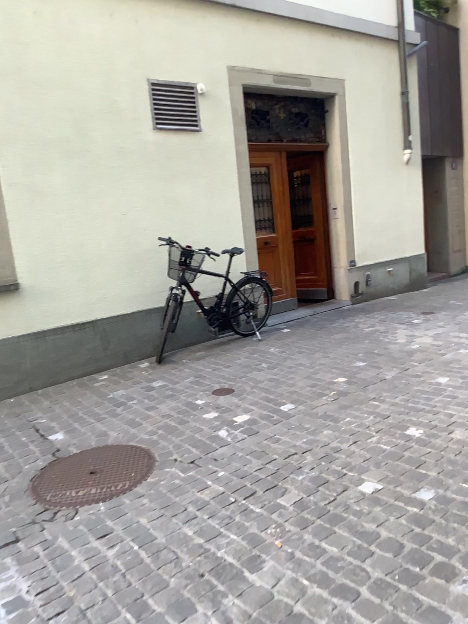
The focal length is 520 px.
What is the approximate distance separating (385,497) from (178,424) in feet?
5.44

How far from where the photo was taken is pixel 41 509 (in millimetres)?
2701

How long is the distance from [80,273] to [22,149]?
1214 mm

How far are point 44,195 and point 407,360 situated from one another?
140 inches

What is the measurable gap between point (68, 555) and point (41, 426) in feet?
5.53

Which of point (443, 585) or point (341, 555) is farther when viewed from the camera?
point (341, 555)

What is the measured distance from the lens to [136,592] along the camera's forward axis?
196 cm

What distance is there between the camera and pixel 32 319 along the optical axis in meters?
4.69

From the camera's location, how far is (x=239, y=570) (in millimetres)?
2000

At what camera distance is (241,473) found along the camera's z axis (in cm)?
280

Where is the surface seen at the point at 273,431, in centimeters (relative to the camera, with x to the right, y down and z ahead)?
(26, 81, 332)

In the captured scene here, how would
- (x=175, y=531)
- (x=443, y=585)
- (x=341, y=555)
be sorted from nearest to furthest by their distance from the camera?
1. (x=443, y=585)
2. (x=341, y=555)
3. (x=175, y=531)

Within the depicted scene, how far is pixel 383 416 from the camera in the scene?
131 inches

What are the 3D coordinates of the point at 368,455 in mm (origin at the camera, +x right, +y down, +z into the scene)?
(731, 814, 2801)

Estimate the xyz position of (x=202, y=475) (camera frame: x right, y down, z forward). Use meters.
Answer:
(-0.17, 0.93, 2.84)

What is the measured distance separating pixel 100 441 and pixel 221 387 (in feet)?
3.78

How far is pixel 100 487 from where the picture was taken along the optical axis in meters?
2.85

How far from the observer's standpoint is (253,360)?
4906 millimetres

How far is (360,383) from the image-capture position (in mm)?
4055

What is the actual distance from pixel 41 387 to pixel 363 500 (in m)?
3.31

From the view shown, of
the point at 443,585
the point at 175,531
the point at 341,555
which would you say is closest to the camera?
the point at 443,585

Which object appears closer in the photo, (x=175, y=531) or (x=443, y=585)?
(x=443, y=585)
